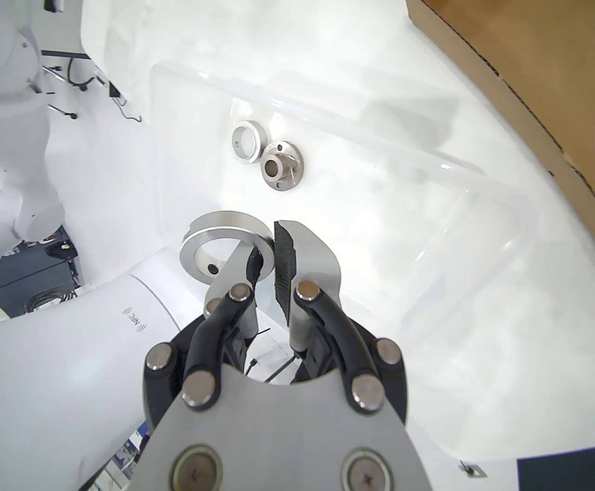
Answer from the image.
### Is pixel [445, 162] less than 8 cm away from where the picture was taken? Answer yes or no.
No.

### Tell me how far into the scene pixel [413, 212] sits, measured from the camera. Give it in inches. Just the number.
8.1

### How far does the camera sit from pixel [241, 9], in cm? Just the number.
22.0

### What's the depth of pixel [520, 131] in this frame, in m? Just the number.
0.130

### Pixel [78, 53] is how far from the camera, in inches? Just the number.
23.5

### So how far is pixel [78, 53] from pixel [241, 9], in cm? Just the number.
73.5

